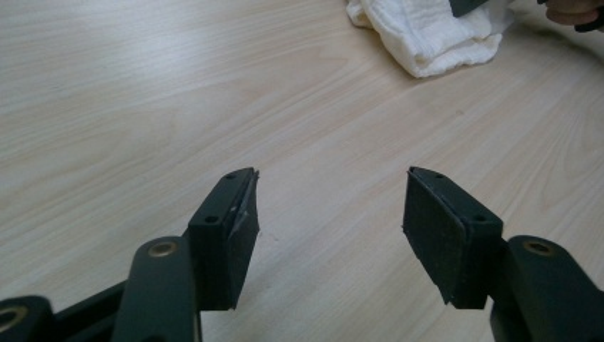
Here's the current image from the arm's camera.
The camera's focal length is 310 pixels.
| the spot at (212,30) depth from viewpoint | 23.3 centimeters. |
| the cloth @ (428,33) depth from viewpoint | 26.1 centimeters. |
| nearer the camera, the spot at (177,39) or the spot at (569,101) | The spot at (177,39). |
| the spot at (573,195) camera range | 20.4 centimeters. |
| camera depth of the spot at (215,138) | 17.8 centimeters. |
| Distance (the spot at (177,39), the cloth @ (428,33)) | 20.2 centimeters. |
